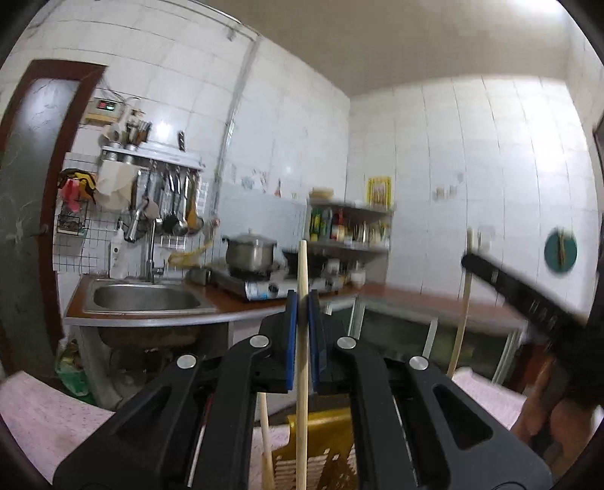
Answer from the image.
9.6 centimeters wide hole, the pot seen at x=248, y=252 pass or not No
